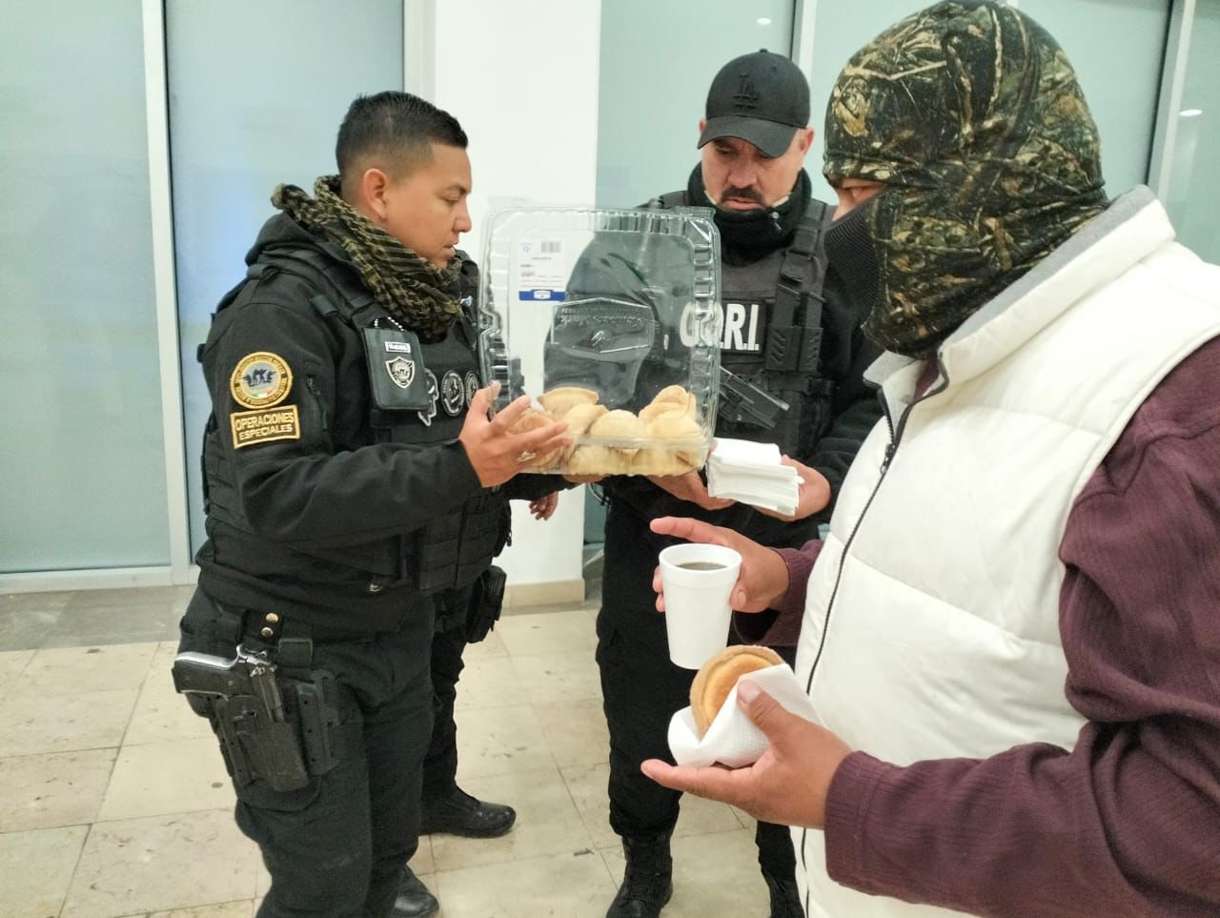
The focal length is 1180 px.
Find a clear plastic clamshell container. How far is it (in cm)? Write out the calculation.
Location: (606, 332)
Opposite edges: (553, 208), (665, 474)
Apparent size = sqrt((665 - 553)^2 + (474 - 208)^2) = 289 px
Actual size: about 40.6 cm
Depth = focal length * actual size / apparent size = 1180 * 40.6 / 289 = 165.8 cm
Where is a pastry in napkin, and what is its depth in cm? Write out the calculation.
Location: (735, 722)
Opposite edges: (674, 760), (800, 683)
Apparent size = sqrt((800 - 674)^2 + (760 - 683)^2) = 148 px
Actual size: about 11.3 cm
Depth = focal length * actual size / apparent size = 1180 * 11.3 / 148 = 90.1 cm
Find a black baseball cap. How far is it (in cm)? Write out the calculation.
Location: (758, 101)
Opposite edges: (700, 135), (808, 83)
Apparent size = sqrt((808 - 700)^2 + (135 - 83)^2) = 120 px
Actual size: about 16.8 cm
Depth = focal length * actual size / apparent size = 1180 * 16.8 / 120 = 165.2 cm
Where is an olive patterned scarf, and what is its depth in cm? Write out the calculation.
Location: (378, 259)
Opposite edges: (278, 186), (452, 320)
Apparent size = sqrt((452 - 278)^2 + (320 - 186)^2) = 220 px
Actual size: about 26.1 cm
Depth = focal length * actual size / apparent size = 1180 * 26.1 / 220 = 140.0 cm
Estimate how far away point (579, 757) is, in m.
2.22
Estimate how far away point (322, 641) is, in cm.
138.0
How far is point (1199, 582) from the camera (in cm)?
72.1
